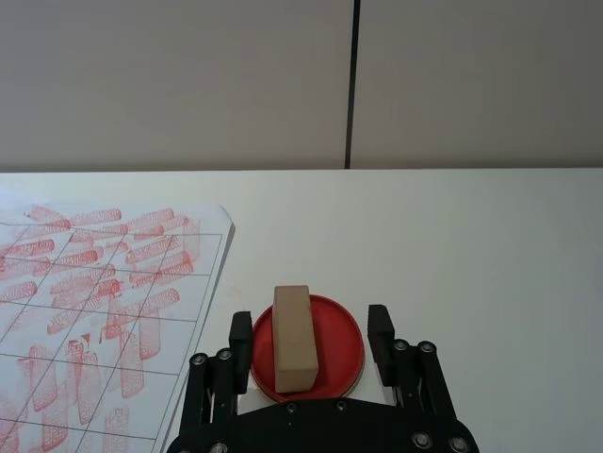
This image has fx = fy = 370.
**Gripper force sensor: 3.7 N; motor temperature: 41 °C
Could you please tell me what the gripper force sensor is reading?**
The gripper force sensor is reading 3.7 N.

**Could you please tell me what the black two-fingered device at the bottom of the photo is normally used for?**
Gripping and picking up objects

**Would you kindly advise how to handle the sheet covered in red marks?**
Hold it gently by its edges so that the marks don't smudge and the sheet doesn't crease.

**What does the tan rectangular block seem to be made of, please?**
Wood

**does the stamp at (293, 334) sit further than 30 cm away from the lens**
no

